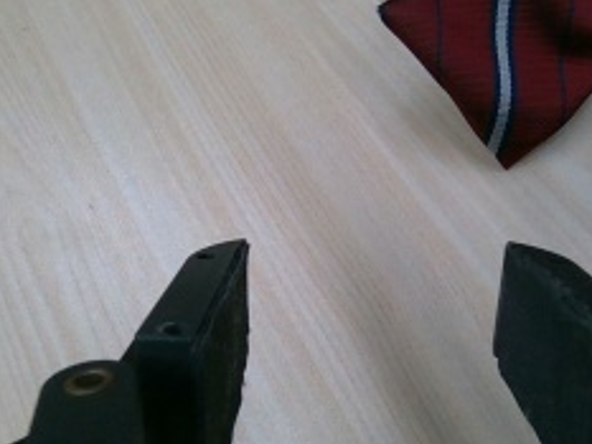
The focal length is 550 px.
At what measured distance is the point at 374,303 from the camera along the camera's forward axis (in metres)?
0.16

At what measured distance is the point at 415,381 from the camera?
0.15 meters

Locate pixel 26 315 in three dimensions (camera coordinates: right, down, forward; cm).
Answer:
(-8.9, 3.1, 18.5)

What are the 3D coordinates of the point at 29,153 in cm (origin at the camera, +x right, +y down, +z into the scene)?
(-9.5, -2.4, 20.2)

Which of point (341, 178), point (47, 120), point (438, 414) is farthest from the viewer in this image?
point (47, 120)

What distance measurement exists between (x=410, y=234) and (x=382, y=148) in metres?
0.03

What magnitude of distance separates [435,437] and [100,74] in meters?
0.17

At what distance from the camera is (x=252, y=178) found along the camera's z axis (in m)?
0.18

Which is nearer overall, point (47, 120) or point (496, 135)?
point (496, 135)

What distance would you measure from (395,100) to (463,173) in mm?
33

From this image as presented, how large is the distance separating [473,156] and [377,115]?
0.03m

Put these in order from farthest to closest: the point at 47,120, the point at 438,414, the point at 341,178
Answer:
the point at 47,120
the point at 341,178
the point at 438,414

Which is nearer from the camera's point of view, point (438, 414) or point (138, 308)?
point (438, 414)

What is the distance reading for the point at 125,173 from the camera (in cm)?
19.2

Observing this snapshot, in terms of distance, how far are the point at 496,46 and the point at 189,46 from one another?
0.349 feet

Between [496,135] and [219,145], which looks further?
[219,145]

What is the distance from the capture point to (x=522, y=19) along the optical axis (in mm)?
151

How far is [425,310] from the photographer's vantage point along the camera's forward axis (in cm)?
16.0

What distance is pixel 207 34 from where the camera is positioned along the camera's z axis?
0.20 metres

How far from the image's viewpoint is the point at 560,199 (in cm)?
16.1

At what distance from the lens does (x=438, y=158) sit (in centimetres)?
17.2

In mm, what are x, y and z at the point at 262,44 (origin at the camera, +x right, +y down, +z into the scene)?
(-11, -62, 195)
